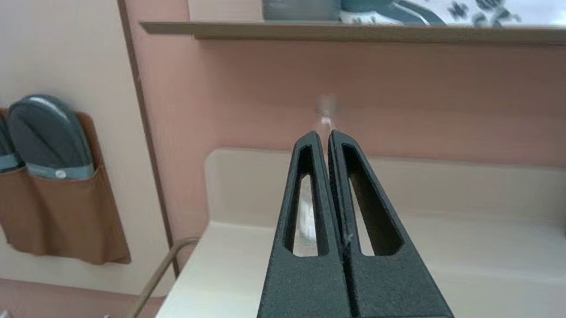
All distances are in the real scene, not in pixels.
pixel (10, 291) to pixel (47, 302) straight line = 4 inches
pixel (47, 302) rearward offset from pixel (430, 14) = 20 inches
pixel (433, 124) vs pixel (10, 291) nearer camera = pixel (433, 124)
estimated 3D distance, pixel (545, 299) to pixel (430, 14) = 14 inches
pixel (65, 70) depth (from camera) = 22 inches
